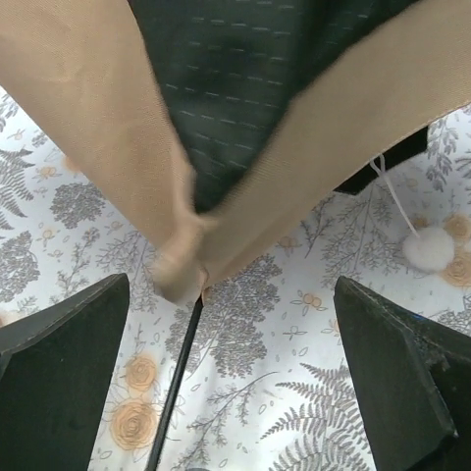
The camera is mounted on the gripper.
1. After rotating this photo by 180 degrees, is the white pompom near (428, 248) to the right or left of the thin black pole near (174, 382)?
Left.
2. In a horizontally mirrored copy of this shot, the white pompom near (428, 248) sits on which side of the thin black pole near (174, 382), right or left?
Left.
